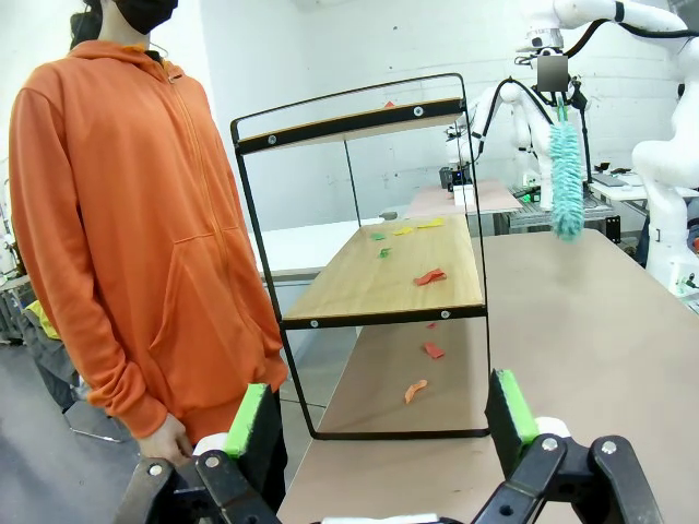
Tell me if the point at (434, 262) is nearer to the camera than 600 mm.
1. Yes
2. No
1

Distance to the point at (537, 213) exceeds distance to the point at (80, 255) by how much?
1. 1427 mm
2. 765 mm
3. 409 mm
1

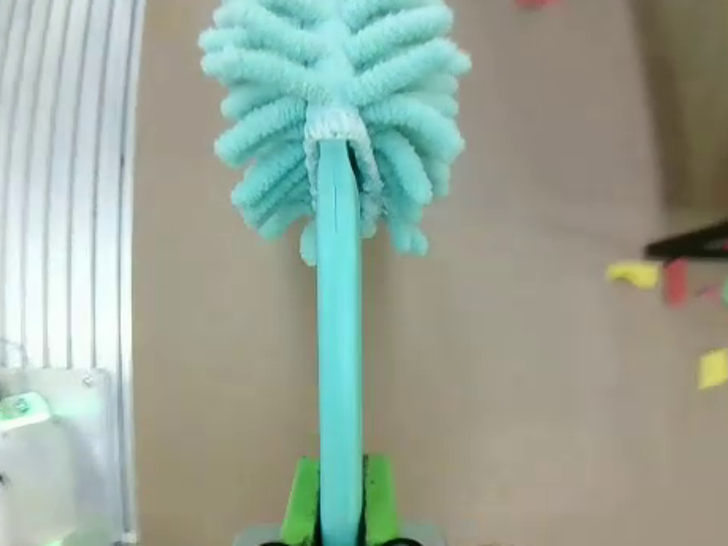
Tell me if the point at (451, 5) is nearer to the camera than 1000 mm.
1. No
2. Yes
2

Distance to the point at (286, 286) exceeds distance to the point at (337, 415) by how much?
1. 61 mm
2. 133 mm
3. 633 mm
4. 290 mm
4

